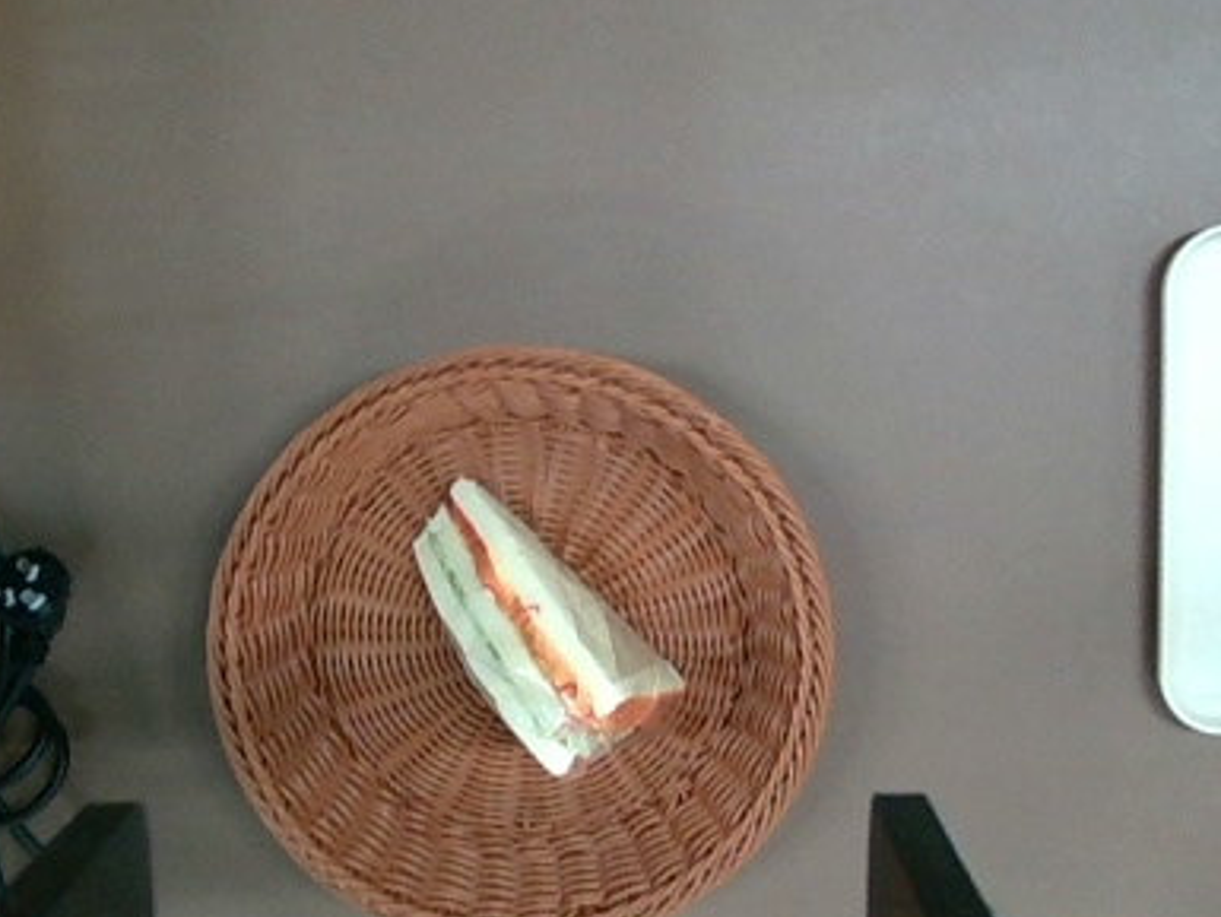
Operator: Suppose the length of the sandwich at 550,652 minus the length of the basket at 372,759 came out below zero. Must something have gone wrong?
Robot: no
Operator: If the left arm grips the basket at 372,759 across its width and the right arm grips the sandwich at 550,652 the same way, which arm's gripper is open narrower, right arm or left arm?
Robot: right arm
